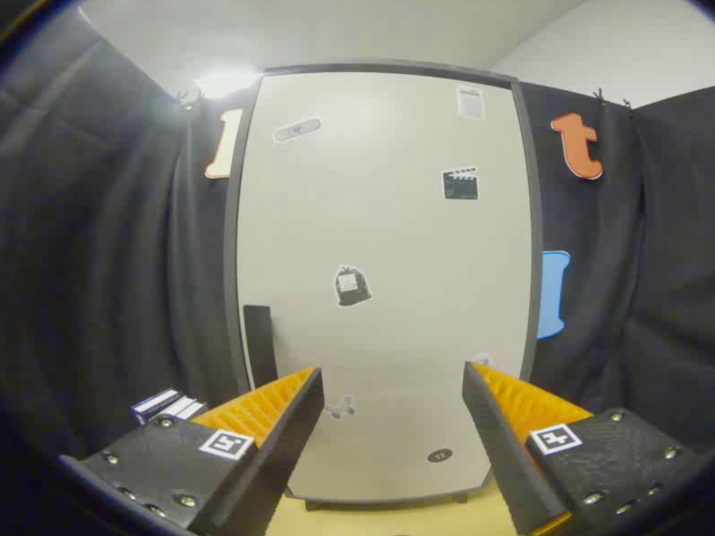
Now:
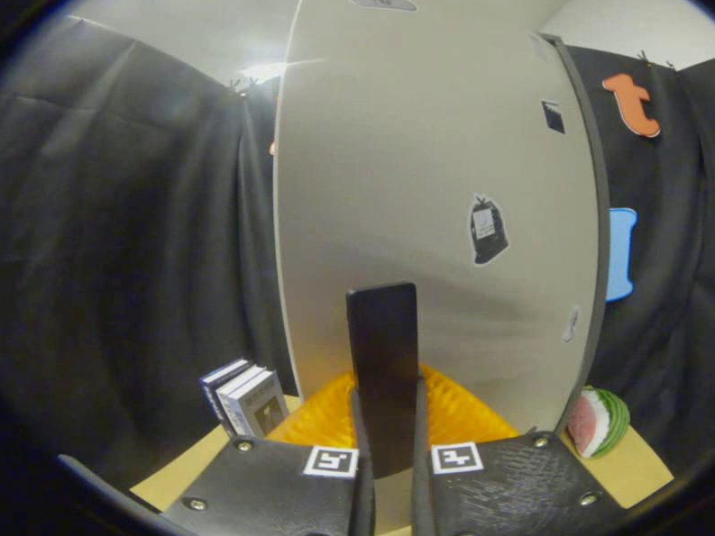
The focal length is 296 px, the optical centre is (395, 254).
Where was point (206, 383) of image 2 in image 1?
[138, 412]
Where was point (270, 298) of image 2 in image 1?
[196, 325]
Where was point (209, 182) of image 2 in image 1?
[144, 199]
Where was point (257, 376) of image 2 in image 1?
[188, 407]
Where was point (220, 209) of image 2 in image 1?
[152, 229]
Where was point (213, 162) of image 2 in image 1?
[149, 178]
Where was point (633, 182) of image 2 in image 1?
[570, 223]
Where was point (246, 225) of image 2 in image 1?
[175, 248]
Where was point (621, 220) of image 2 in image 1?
[554, 262]
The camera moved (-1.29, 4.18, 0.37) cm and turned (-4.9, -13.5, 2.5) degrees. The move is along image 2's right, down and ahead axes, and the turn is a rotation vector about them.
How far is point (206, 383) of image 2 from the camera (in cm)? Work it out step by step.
Same point in image 1: (138, 412)
Lens distortion: too large to triangulate
Estimated depth ~ 46.8 cm
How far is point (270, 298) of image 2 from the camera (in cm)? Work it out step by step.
Same point in image 1: (196, 325)
Lens distortion: too large to triangulate
Estimated depth ~ 87.6 cm
